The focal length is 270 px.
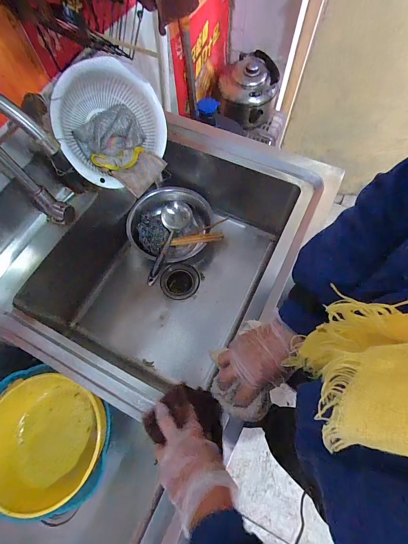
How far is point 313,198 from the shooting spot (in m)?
0.56

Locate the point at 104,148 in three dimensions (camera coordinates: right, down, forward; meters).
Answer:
(-0.215, -0.267, 0.576)

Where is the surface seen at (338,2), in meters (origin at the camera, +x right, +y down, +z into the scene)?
(0.359, -0.717, 0.709)

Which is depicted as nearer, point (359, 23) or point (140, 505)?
point (140, 505)

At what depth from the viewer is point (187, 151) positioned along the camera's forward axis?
64.6 centimetres

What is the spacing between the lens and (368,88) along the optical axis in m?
0.89

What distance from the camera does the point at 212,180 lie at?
0.70 meters

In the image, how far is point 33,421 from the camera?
1.669ft

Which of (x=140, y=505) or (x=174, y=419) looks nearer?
(x=174, y=419)

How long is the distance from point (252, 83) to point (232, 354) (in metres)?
1.02

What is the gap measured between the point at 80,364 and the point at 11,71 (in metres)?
0.52

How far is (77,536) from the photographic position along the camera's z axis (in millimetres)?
558

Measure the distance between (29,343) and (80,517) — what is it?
418 mm

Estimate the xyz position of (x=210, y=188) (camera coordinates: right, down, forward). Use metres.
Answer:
(0.019, -0.227, 0.723)

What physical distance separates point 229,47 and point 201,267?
87.8 centimetres

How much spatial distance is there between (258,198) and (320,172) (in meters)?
0.16

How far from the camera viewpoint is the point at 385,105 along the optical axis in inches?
36.91

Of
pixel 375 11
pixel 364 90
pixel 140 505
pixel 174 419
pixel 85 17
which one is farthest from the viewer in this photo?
pixel 364 90

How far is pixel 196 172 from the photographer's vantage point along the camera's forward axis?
69.7 centimetres

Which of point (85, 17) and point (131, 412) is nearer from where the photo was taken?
point (131, 412)

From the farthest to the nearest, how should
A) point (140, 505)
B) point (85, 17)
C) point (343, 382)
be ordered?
point (140, 505), point (85, 17), point (343, 382)

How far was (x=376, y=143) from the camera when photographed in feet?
3.44

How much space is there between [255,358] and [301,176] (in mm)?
418
